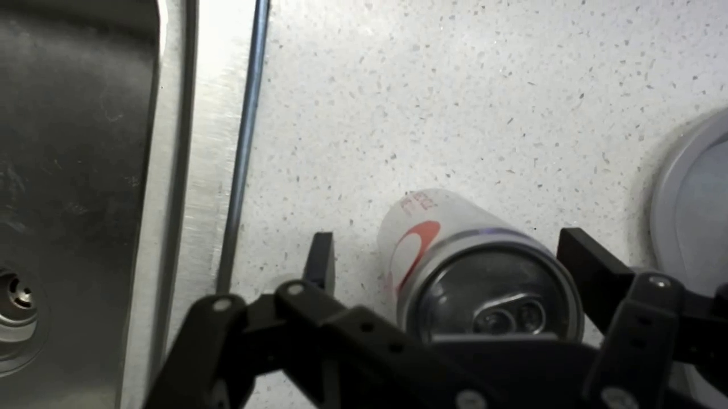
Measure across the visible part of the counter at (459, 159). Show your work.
Actual span: about 22.0 cm
Opposite edges: (251, 159), (658, 159)
Apparent span = 658 - 251 = 407 px
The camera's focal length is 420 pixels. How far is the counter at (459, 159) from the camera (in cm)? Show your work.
Distance = focal length * actual span / apparent span = 420 * 22.0 / 407 = 22.7 cm
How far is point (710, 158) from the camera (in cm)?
22.6
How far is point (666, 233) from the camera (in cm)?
21.8
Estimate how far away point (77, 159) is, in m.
0.34
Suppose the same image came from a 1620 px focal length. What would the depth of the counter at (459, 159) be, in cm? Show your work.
Distance = focal length * actual span / apparent span = 1620 * 22.0 / 407 = 87.6 cm
